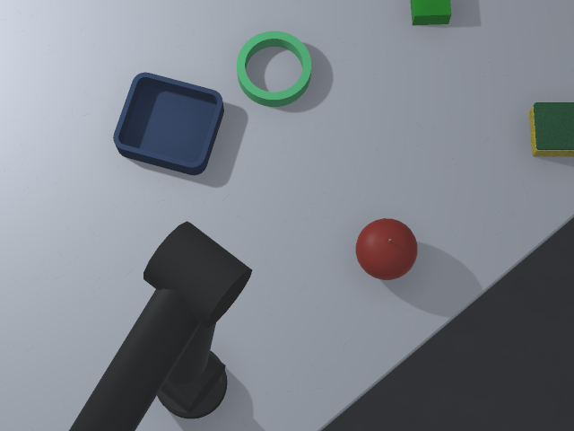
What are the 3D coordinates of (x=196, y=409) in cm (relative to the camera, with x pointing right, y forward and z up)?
(-10.6, 121.9, -22.7)

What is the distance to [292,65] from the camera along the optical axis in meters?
1.381

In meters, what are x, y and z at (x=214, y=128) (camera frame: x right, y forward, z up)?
(-0.092, 1.324, 0.110)

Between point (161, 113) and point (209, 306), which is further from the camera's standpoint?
point (161, 113)

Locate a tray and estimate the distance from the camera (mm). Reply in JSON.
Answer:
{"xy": [169, 123], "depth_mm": 1354}

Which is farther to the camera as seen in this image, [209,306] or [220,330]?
[220,330]

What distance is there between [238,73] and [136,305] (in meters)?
0.327

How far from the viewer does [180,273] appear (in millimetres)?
882

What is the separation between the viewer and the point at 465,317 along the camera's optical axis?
1.893m

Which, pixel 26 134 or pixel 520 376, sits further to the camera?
pixel 520 376

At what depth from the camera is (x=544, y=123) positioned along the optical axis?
1.322 metres

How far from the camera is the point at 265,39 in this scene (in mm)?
1365

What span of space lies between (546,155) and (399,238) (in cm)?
24.5

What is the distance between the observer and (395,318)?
128.5 centimetres

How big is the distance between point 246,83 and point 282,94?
0.049m

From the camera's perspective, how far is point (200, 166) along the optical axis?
1.314 m

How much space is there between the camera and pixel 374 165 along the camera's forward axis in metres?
1.341

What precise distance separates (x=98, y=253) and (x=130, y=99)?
0.202m
